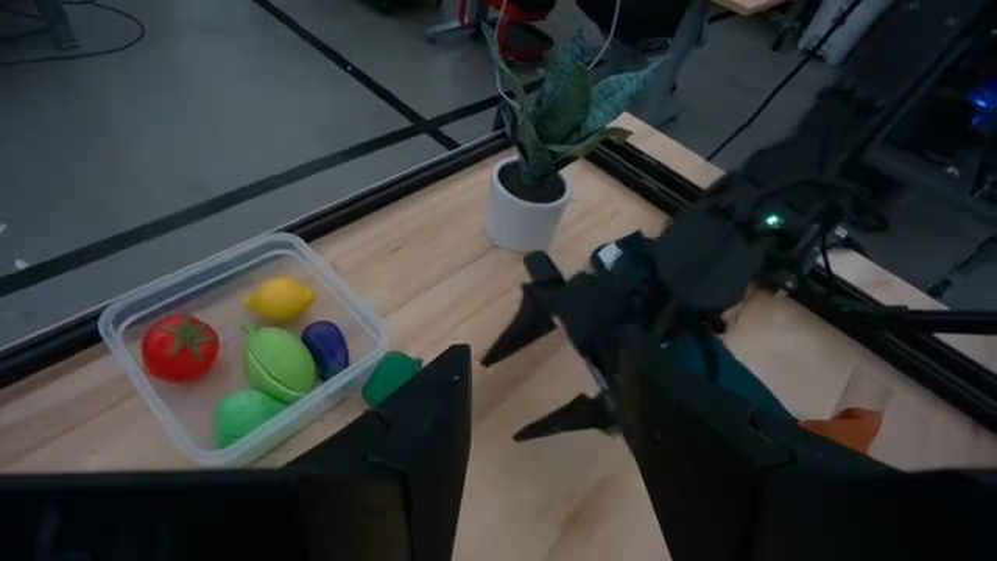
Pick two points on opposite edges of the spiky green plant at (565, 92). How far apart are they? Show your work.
True size ≈ 15.0 cm
Edge pixels: (506, 107), (649, 72)
Size in pixels = √((649 − 506)² + (107 − 72)²) = 147 px
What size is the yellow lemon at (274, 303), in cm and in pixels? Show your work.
True size ≈ 4.3 cm
Edge pixels: (262, 316), (296, 282)
Size in pixels = √((296 − 262)² + (316 − 282)²) = 48 px
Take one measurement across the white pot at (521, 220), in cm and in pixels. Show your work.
True size ≈ 8.8 cm
Edge pixels: (490, 196), (560, 221)
Size in pixels = √((560 − 490)² + (221 − 196)²) = 74 px
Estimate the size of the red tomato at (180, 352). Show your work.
True size ≈ 5.3 cm
Edge pixels: (180, 315), (180, 381)
Size in pixels = 381 − 315 = 66 px
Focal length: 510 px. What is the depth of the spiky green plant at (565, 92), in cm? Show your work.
Distance = focal length × true size / size in pixels = 510 × 15.0 / 147 = 52.0 cm
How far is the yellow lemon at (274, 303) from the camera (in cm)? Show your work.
Distance = focal length × true size / size in pixels = 510 × 4.3 / 48 = 45.7 cm
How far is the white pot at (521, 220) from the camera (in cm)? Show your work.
Distance = focal length × true size / size in pixels = 510 × 8.8 / 74 = 60.6 cm
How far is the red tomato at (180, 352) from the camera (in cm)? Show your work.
Distance = focal length × true size / size in pixels = 510 × 5.3 / 66 = 41.0 cm
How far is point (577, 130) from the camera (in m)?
0.521
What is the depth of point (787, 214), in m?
0.348
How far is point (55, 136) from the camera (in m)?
1.800
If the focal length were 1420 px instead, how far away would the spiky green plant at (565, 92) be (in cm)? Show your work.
Distance = focal length × true size / size in pixels = 1420 × 15.0 / 147 = 144.9 cm
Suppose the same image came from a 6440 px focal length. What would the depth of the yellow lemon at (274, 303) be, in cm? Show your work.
Distance = focal length × true size / size in pixels = 6440 × 4.3 / 48 = 576.9 cm
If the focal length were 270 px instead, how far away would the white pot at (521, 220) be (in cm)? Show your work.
Distance = focal length × true size / size in pixels = 270 × 8.8 / 74 = 32.1 cm
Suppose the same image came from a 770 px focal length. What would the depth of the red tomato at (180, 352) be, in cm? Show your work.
Distance = focal length × true size / size in pixels = 770 × 5.3 / 66 = 61.8 cm
